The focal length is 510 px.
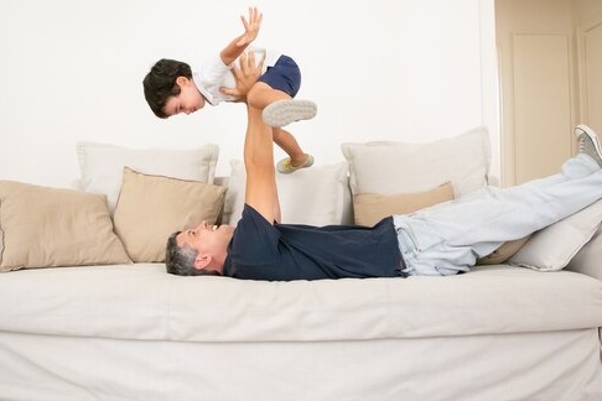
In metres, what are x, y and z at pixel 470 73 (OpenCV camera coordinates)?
(1.07, -0.81, 3.24)

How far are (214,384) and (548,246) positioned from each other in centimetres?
124

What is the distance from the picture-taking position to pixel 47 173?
3.21 m

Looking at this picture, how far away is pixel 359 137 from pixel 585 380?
1921 millimetres

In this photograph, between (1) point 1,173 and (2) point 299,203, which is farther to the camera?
(1) point 1,173

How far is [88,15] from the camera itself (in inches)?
125

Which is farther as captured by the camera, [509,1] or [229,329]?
[509,1]

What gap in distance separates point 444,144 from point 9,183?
1.94 meters

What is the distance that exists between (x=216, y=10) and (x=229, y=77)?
1110 millimetres

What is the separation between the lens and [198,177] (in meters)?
2.53

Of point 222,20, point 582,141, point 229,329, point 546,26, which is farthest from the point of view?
point 546,26

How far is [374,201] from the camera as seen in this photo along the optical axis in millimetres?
2312

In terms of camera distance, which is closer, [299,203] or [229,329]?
[229,329]

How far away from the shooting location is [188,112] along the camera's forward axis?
7.76 feet

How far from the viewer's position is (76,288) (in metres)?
1.66

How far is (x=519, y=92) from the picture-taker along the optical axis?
5.35m

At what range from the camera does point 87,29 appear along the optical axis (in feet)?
10.4

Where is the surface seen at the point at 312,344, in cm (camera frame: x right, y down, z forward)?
(4, 45, 160)

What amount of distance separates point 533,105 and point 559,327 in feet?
14.0

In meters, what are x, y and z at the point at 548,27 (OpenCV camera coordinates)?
(2.59, -1.81, 5.35)

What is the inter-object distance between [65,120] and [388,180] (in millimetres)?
2093

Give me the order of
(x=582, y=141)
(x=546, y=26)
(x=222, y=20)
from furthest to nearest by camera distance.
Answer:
1. (x=546, y=26)
2. (x=222, y=20)
3. (x=582, y=141)

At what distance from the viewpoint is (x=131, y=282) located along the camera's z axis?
1670 mm
